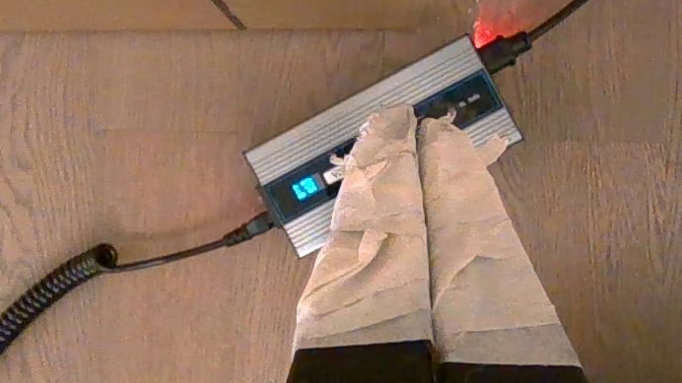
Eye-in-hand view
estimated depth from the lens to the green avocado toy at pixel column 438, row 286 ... no green avocado toy visible
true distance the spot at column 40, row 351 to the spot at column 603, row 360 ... 0.525 m
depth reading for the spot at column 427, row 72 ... 0.537 m
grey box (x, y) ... column 308, row 172
